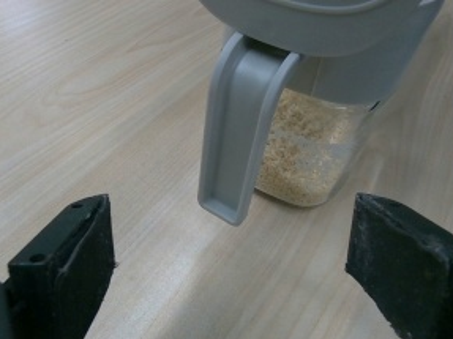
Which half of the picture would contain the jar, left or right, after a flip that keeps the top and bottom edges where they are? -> left
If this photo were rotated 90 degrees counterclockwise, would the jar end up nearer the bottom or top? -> top
